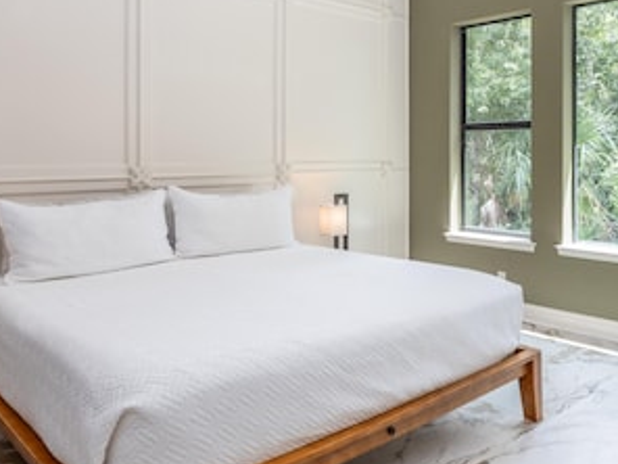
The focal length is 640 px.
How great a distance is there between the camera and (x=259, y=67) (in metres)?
4.32

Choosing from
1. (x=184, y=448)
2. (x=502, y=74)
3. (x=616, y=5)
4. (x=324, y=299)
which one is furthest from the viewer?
(x=502, y=74)

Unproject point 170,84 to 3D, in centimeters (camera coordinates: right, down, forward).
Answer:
(-83, -91, 396)

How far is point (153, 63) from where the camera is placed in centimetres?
387

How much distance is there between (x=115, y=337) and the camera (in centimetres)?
218

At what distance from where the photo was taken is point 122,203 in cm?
351

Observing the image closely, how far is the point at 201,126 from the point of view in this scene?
411 cm

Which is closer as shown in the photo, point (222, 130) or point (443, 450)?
point (443, 450)

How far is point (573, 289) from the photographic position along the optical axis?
4172 millimetres

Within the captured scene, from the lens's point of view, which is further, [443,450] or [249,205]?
[249,205]

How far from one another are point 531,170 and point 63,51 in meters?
3.09

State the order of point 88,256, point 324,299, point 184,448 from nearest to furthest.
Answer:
point 184,448, point 324,299, point 88,256

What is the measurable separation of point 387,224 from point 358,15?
1.69 metres

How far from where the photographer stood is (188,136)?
4.07 m

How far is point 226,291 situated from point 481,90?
2.94 meters

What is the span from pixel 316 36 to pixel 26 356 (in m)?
3.11

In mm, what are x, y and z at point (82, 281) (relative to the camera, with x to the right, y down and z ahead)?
(-1026, 214, 3115)

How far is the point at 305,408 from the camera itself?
208 cm

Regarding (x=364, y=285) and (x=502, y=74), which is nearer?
(x=364, y=285)

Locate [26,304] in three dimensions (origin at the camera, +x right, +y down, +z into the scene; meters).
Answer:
(-1.09, 0.27, 2.69)

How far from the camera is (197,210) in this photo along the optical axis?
375 centimetres

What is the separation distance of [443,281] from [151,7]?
237cm

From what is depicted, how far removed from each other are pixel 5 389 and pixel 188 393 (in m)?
1.02
